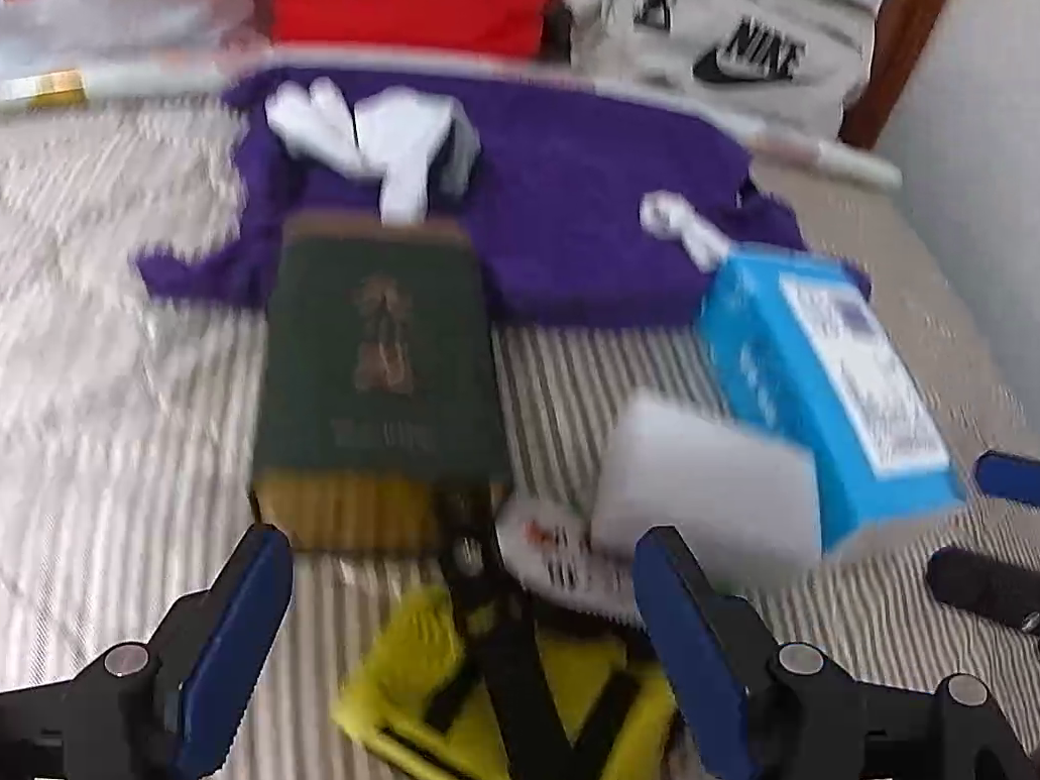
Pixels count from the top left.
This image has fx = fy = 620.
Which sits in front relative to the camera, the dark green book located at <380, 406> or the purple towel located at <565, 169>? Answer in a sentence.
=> Between the dark green book located at <380, 406> and the purple towel located at <565, 169>, the lens is nearest to the dark green book.
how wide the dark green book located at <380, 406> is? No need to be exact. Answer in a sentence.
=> Measured across, the dark green book located at <380, 406> comes to 7 cm.
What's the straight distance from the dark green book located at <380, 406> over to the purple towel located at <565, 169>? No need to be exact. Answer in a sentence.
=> distance from the dark green book located at <380, 406> to the purple towel located at <565, 169> is roughly 28 cm
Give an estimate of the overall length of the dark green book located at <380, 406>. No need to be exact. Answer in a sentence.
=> The estimated length of the dark green book located at <380, 406> is 12 cm.
